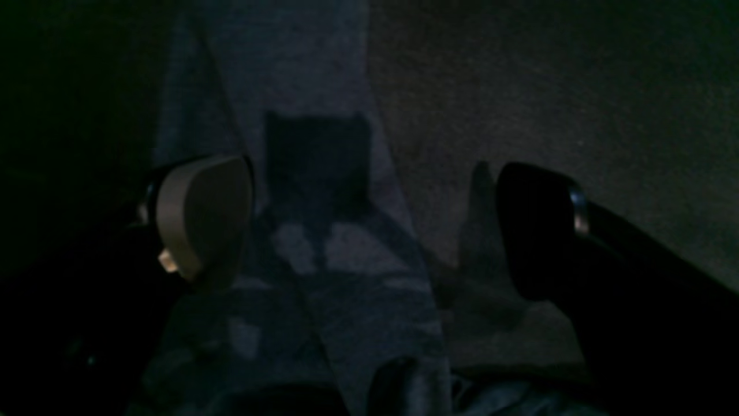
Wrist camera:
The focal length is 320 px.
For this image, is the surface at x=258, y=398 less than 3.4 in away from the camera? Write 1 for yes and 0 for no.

0

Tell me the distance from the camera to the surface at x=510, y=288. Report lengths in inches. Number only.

5.6

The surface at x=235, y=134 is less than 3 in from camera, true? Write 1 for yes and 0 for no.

0

